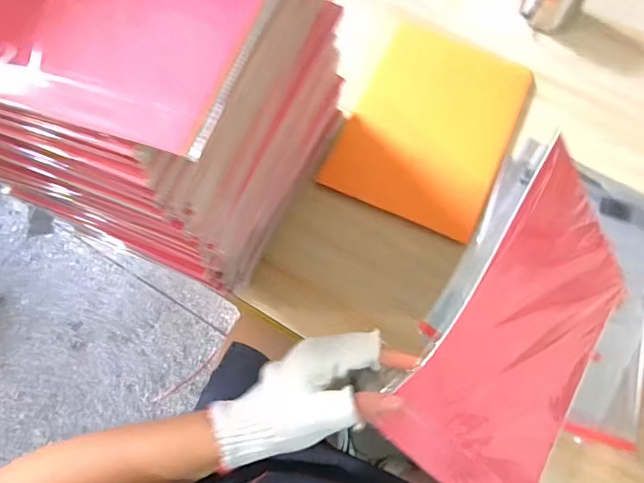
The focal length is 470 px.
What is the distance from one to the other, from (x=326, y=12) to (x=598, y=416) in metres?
0.519

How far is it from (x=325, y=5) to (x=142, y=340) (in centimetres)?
112.8

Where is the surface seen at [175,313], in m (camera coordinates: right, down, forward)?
(-0.418, 0.212, 1.376)

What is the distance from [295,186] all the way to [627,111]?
49.4 centimetres

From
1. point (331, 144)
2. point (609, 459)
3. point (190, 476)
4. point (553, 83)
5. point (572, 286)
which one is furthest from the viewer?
point (553, 83)

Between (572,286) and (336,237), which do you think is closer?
(572,286)

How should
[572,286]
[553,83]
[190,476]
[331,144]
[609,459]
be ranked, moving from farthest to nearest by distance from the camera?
[553,83]
[331,144]
[609,459]
[572,286]
[190,476]

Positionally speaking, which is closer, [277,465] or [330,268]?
[277,465]

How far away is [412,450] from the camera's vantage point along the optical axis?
1.149 feet

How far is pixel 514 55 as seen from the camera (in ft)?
2.473

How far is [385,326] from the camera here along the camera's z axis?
1.978ft

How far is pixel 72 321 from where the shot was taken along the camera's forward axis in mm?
1360

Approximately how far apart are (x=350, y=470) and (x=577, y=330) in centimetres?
30.9

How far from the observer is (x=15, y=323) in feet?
4.432

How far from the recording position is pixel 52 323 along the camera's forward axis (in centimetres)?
135.6

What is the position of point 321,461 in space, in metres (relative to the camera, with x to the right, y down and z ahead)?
(0.000, 0.270, 0.559)

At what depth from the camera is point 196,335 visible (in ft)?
4.420

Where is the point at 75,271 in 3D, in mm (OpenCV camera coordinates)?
(-714, 93, 1416)

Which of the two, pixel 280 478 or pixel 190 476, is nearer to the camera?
pixel 190 476

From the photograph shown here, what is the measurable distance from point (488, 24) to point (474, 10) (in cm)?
3.6

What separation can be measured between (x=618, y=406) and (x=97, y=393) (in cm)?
123.9

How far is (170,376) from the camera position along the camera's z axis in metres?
1.306

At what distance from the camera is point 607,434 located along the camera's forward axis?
19.61 inches
